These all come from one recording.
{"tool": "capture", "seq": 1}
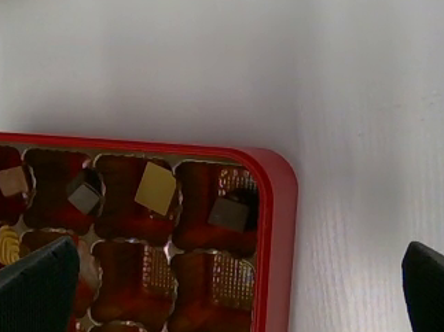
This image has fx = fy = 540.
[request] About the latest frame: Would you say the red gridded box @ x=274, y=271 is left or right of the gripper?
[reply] right
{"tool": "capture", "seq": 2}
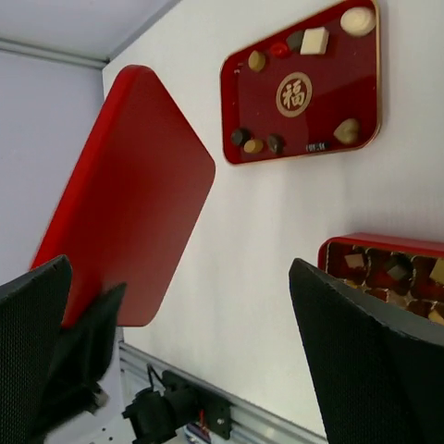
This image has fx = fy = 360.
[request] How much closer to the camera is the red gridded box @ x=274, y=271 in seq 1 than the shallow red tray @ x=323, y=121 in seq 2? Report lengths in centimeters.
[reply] 19.5
